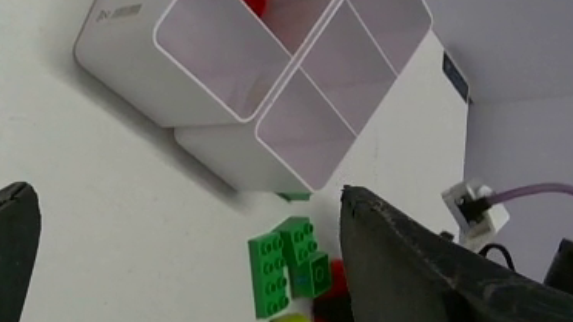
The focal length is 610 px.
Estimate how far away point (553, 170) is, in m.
0.864
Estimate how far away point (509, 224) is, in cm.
87.2
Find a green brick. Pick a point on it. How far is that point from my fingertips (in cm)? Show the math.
Where the fingertips would meet: at (187, 198), depth ≈ 14.9 cm
Green brick: at (270, 285), depth ≈ 47.8 cm
Forward = object depth - fingertip depth = 47.8 - 14.9 = 32.9 cm
Right of the fingertips ≈ 5.4 cm
Down from the fingertips ≈ 10.6 cm
Distance = √(forward² + right² + down²) = √(32.9² + 5.4² + 10.6²) = 35.0 cm
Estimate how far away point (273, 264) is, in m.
0.484
